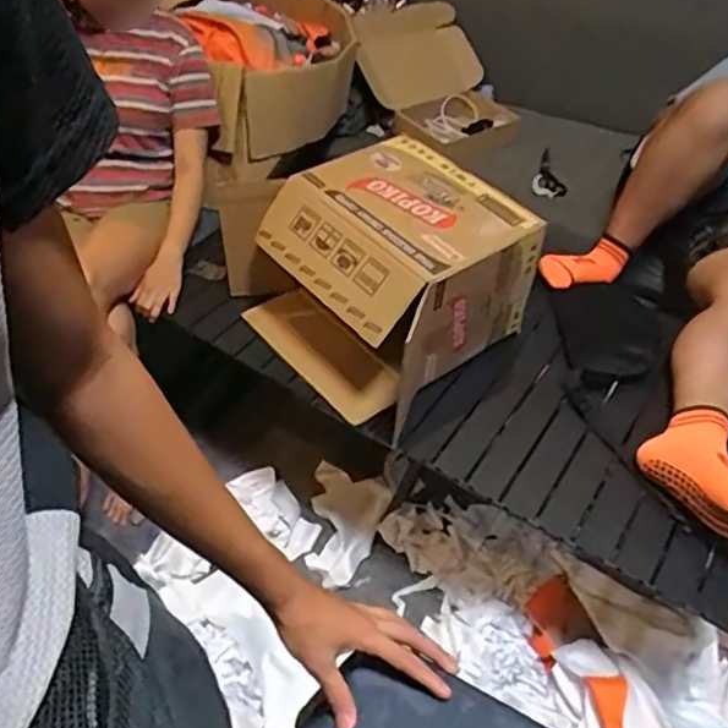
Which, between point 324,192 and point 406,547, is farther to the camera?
point 406,547

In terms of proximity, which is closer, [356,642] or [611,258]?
[356,642]

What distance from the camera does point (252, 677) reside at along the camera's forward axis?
1.284 m

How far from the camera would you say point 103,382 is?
42.7cm

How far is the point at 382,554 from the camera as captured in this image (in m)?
1.522

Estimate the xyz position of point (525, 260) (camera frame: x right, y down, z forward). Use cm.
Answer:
(27.3, -17.6, 120.3)

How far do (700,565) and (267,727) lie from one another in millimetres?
761

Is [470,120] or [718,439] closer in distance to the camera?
[718,439]

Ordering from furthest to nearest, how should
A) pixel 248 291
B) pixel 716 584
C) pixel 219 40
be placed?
pixel 219 40 → pixel 248 291 → pixel 716 584

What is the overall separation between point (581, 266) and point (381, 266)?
1.975 feet

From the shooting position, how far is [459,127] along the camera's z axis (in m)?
1.932

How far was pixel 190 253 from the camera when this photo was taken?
1440 mm

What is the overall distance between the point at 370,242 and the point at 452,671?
0.686 m

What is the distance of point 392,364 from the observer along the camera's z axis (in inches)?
50.62

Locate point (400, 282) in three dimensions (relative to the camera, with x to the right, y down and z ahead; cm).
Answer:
(5.6, -12.4, 107.8)

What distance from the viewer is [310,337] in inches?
52.49

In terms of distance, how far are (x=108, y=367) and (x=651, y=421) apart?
0.991m

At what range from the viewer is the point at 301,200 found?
1.209 meters

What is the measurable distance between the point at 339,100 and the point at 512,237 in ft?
2.400

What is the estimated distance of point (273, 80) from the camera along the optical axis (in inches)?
64.09

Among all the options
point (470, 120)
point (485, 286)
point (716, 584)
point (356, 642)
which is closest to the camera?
point (356, 642)

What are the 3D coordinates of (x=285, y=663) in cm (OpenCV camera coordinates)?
(-14.7, 56.1, 133.2)

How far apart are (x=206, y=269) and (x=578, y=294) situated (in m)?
0.756
